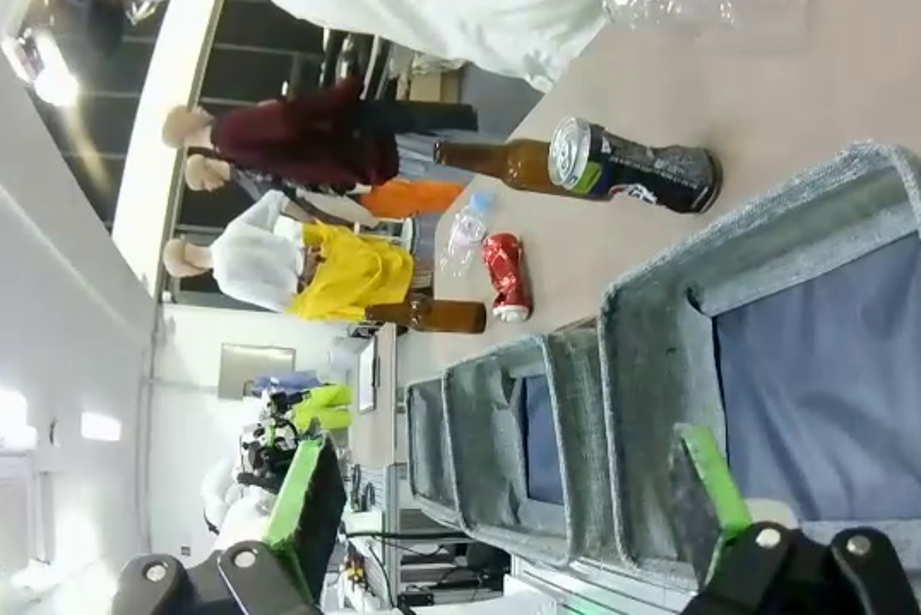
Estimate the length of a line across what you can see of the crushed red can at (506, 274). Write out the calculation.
Real span ~ 12.5 cm
Endpoints: (499, 233), (515, 321)
Apparent span = sqrt((515 - 499)**2 + (321 - 233)**2) = 89 px
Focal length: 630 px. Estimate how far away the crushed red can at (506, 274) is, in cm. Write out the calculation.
Distance = focal length * real span / apparent span = 630 * 12.5 / 89 = 88.5 cm
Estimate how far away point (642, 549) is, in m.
0.427
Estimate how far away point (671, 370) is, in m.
0.482
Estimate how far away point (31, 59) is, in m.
3.604
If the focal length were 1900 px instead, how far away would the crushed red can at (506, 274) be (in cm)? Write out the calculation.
Distance = focal length * real span / apparent span = 1900 * 12.5 / 89 = 266.9 cm
